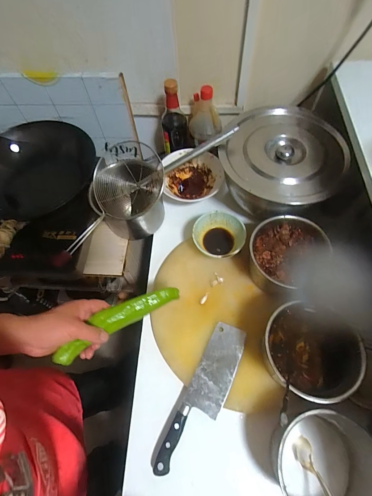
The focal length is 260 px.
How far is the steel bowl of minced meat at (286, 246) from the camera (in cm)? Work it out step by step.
Endpoints: (248, 247), (331, 247)
Physical size ≈ 17.9 cm
Size in pixels = 331 − 248 = 83 px
Distance = focal length × physical size ÷ size in pixels = 260 × 17.9 ÷ 83 = 56.1 cm
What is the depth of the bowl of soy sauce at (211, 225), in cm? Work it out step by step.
Endpoints: (191, 234), (246, 234)
Physical size ≈ 12.8 cm
Size in pixels = 246 − 191 = 55 px
Distance = focal length × physical size ÷ size in pixels = 260 × 12.8 ÷ 55 = 60.5 cm
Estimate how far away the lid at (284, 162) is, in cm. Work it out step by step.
Endpoints: (219, 156), (350, 156)
Physical size ≈ 29.8 cm
Size in pixels = 350 − 219 = 131 px
Distance = focal length × physical size ÷ size in pixels = 260 × 29.8 ÷ 131 = 59.1 cm
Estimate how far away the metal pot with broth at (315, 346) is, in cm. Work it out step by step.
Endpoints: (265, 330), (361, 383)
Physical size ≈ 20.1 cm
Size in pixels = √((361 − 265)² + (383 − 330)²) = 110 px
Distance = focal length × physical size ÷ size in pixels = 260 × 20.1 ÷ 110 = 47.5 cm
